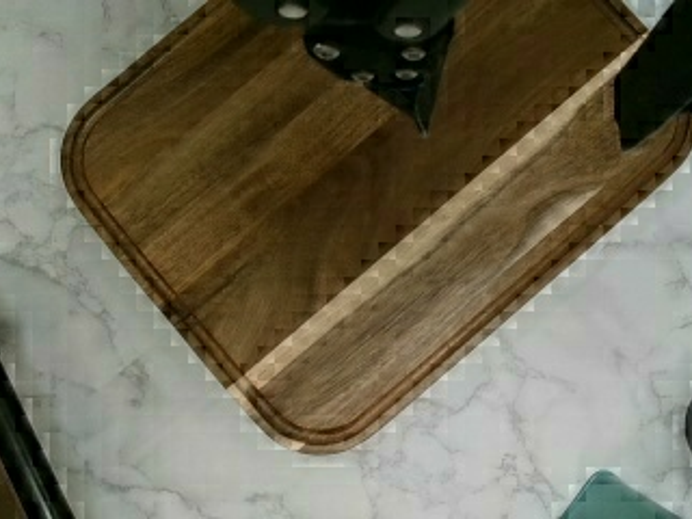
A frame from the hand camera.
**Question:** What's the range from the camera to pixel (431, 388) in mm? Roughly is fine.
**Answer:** 469 mm

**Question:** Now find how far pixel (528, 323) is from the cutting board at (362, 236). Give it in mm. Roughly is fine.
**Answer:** 134 mm

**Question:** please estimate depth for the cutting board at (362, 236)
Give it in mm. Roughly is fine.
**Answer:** 466 mm

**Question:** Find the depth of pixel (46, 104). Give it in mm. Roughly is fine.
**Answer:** 511 mm

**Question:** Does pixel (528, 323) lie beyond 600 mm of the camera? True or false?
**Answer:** false

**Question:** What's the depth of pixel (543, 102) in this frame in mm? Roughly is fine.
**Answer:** 462 mm

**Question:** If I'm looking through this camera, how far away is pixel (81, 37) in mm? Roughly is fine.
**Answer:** 514 mm

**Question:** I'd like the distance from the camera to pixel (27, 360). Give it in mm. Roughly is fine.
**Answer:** 495 mm

